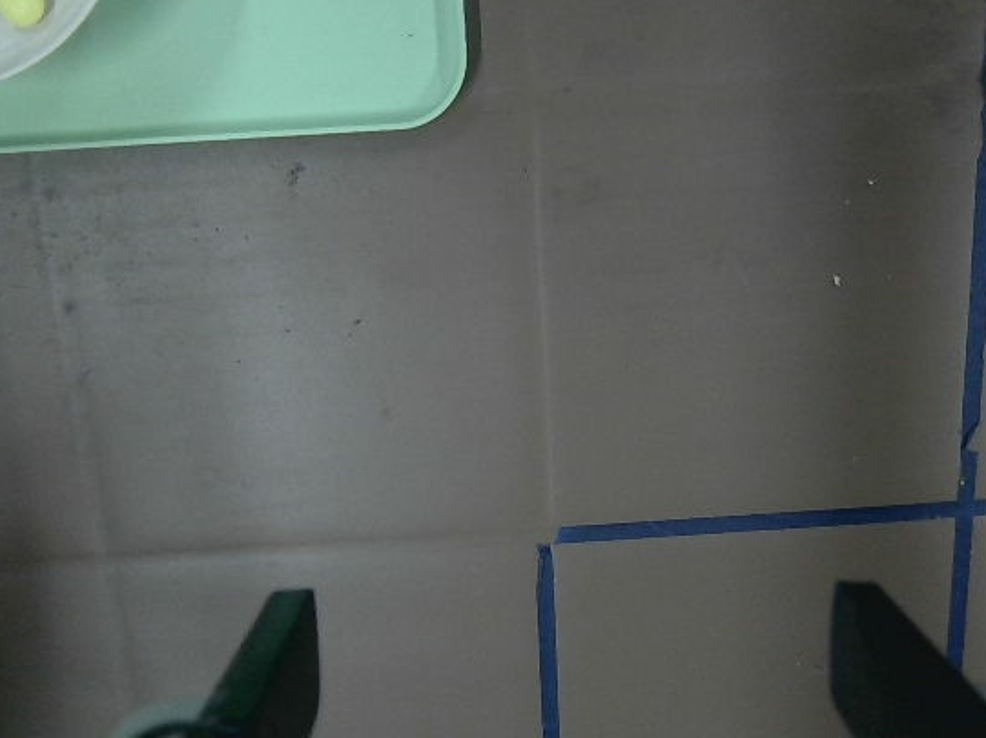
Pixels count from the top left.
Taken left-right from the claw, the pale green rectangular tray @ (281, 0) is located 12 cm left.
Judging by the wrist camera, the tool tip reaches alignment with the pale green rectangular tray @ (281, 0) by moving up.
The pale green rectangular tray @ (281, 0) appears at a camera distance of 41 cm.
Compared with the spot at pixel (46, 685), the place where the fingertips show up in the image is higher.
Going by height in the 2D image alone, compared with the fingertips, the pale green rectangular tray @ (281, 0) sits higher.
